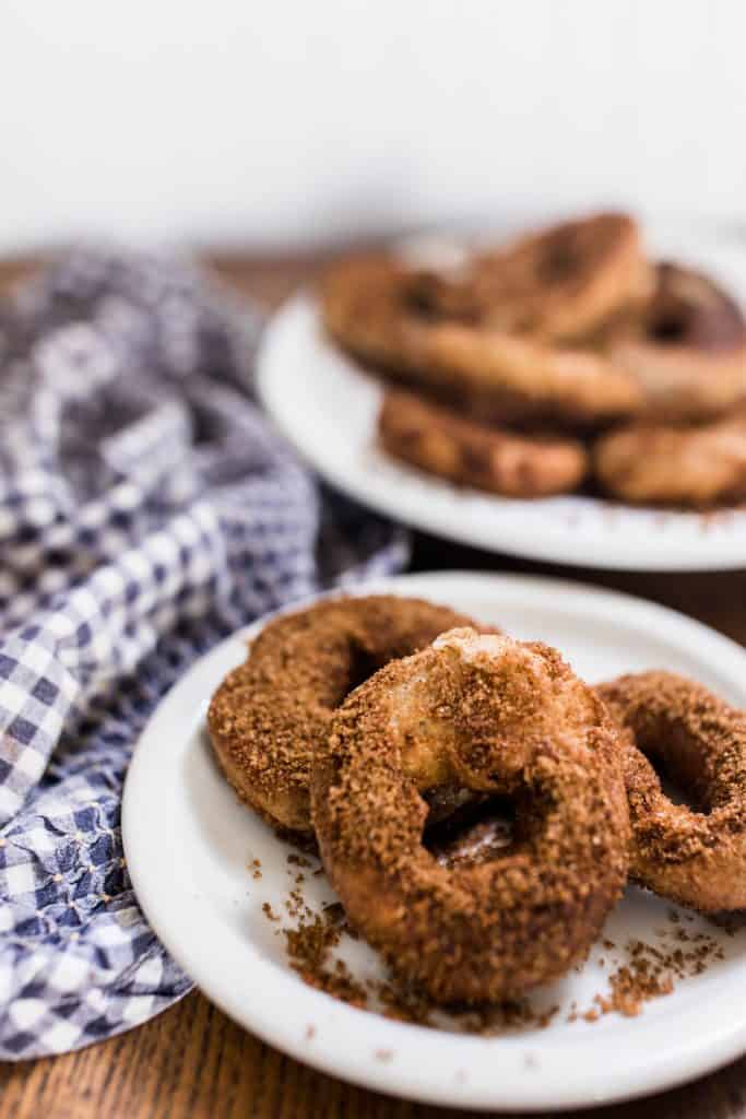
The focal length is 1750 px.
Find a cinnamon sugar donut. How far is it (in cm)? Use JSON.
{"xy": [476, 750], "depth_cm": 44.9}
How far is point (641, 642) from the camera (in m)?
0.559
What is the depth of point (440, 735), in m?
0.453
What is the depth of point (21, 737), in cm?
49.9
